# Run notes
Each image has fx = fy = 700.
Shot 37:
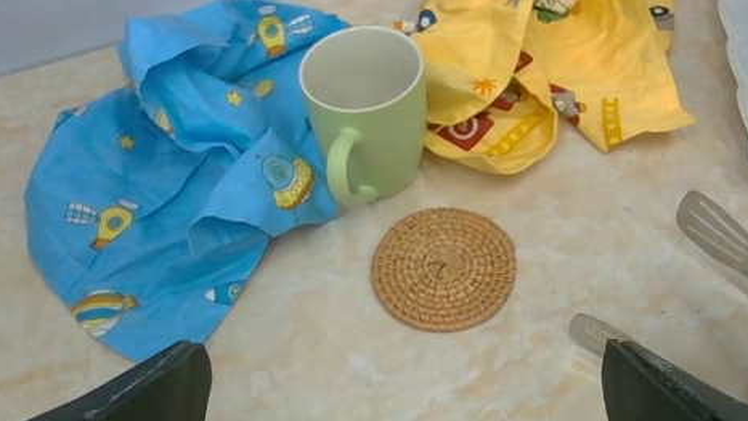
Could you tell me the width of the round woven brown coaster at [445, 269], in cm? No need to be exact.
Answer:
10 cm
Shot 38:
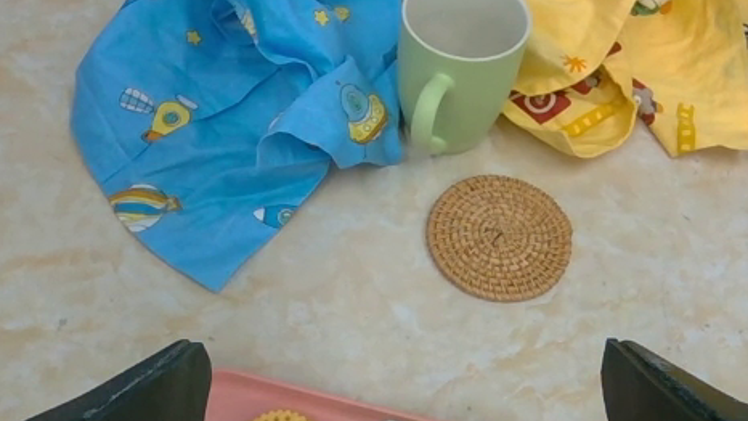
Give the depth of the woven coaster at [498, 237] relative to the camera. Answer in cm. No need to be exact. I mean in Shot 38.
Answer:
47 cm
